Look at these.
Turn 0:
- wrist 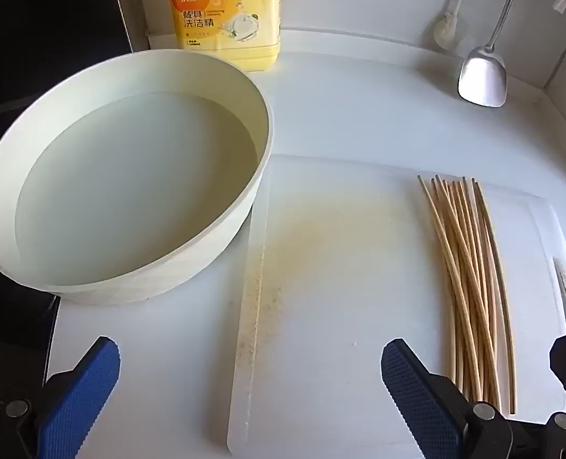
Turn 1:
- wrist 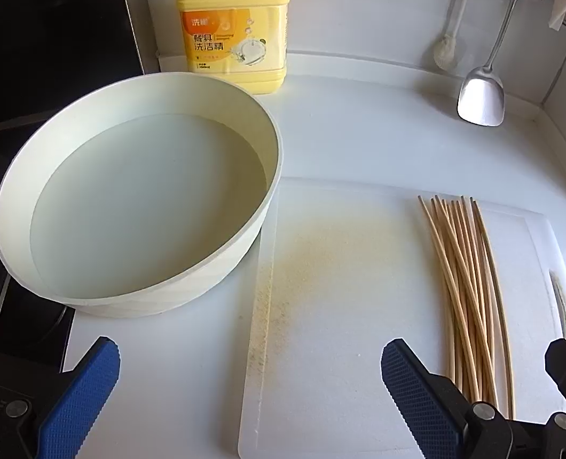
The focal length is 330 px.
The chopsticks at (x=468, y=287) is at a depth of 26.7 centimetres.
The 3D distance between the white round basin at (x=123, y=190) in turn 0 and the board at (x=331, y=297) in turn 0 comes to 20.7 centimetres.
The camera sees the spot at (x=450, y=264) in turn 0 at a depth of 26.0 centimetres.
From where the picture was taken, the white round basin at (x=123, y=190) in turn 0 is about 27.6 centimetres away.
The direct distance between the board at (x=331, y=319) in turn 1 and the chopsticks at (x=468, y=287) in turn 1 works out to 13.5 centimetres.
